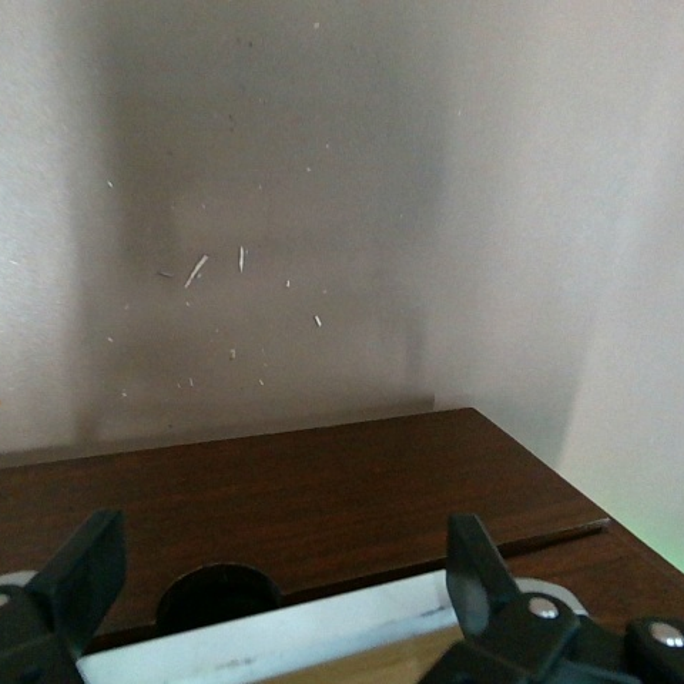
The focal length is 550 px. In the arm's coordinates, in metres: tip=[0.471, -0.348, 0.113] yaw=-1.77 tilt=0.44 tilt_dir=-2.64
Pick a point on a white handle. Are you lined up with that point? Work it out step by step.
White handle: at (312, 629)
Where the gripper would land: (208, 383)
Offset right in the picture ≈ 0.006 m
Offset up in the picture ≈ -0.006 m
Picture right, in the arm's axes = (cos(yaw), sin(yaw)) = (cos(-1.77), sin(-1.77)) = (-0.198, -0.980)
Picture up, in the arm's axes = (-sin(yaw), cos(yaw)) = (0.980, -0.198)
Move = offset right × picture right + offset up × picture up = 0.006 × (-0.198, -0.980) + (-0.006) × (0.980, -0.198) = (-0.007, -0.005) m
New position = tip + move = (0.471, -0.348) + (-0.007, -0.005) = (0.464, -0.353) m
Distance to move = √((-0.007)² + (-0.005)²) = 0.009 m
Lined up (within 0.02 m)? 0.009 < 0.02, so yes
